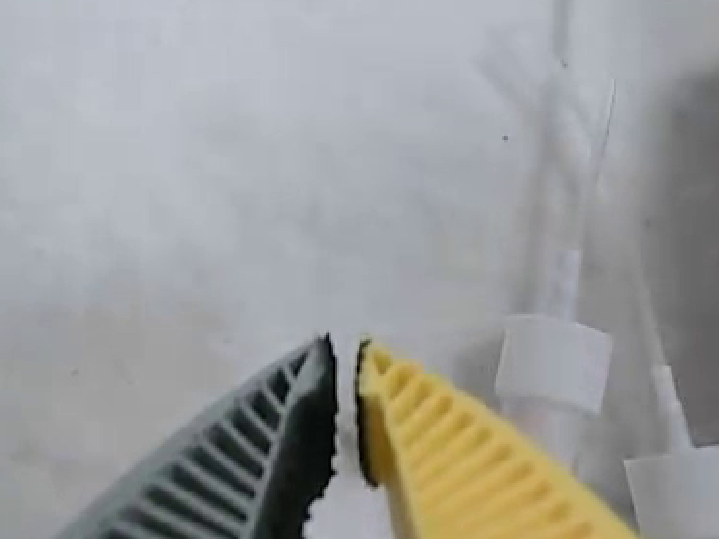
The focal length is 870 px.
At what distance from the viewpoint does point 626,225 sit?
0.198 meters

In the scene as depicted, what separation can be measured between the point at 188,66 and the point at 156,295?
5.8 centimetres

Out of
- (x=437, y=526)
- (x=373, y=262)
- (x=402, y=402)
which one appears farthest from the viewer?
(x=373, y=262)

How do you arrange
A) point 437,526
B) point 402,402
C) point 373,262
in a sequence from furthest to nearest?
1. point 373,262
2. point 402,402
3. point 437,526

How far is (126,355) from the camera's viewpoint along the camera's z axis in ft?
0.633

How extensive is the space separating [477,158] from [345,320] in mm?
50

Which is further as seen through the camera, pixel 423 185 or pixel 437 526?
pixel 423 185

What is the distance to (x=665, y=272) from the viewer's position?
0.195 meters

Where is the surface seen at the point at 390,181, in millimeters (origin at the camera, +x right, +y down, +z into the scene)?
(7, -21, 203)

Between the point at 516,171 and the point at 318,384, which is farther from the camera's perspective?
the point at 516,171

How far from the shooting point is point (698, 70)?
0.685 feet

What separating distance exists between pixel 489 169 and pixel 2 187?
0.113 m

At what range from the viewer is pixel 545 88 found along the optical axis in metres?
0.209

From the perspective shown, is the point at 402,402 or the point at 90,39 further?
the point at 90,39

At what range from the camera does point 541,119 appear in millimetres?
206

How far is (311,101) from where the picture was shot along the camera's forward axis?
209 millimetres

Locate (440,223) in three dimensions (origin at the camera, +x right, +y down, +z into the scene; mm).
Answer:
(19, -10, 199)

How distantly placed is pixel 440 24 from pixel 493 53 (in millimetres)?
15

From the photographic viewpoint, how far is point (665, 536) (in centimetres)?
17.0

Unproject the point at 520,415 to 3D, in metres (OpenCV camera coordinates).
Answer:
(0.033, 0.030, 0.179)

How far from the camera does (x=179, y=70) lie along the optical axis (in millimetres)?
213

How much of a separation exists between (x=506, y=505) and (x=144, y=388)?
11.2 cm
